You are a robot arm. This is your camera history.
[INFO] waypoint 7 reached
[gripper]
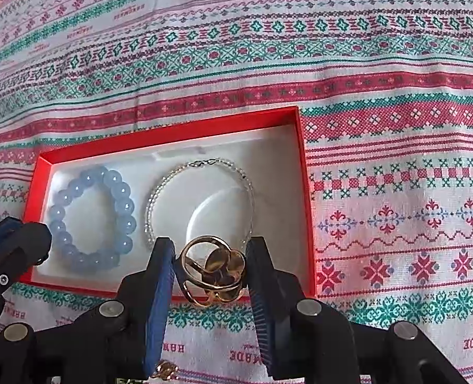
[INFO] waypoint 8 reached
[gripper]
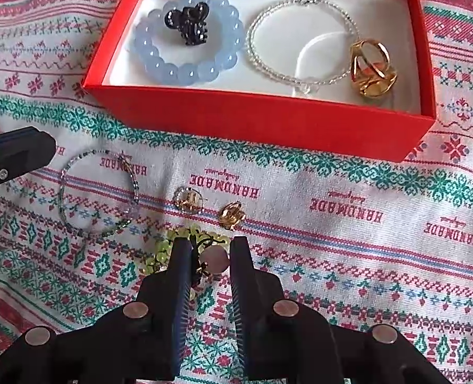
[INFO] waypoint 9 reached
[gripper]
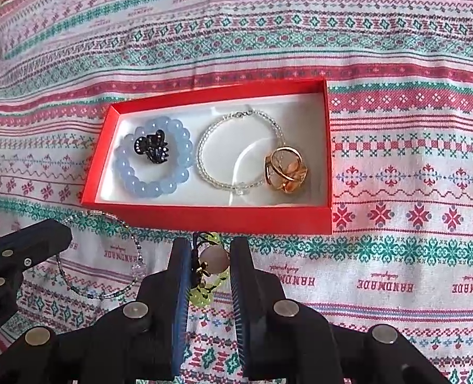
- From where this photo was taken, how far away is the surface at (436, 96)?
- 0.219 metres
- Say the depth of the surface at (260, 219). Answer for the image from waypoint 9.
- 0.203 metres
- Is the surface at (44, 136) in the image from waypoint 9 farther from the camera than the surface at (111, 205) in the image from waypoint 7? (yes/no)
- yes
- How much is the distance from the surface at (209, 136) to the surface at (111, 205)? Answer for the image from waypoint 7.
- 0.075 metres
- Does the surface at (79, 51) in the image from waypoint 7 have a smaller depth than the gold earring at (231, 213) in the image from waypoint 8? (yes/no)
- no
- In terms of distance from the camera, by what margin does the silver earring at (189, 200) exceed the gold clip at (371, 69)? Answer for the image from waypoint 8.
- 0.055 metres
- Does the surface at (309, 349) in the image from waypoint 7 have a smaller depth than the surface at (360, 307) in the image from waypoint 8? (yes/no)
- yes
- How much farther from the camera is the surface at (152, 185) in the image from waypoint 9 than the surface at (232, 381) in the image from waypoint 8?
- 0.071 metres
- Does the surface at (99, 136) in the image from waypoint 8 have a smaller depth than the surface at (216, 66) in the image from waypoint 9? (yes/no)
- yes
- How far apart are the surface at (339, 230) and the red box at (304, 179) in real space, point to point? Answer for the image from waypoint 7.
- 0.061 metres
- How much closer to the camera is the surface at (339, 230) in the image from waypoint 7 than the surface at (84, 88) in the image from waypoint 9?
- 0.151 metres
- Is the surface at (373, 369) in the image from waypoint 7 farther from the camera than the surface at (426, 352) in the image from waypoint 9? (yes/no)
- no
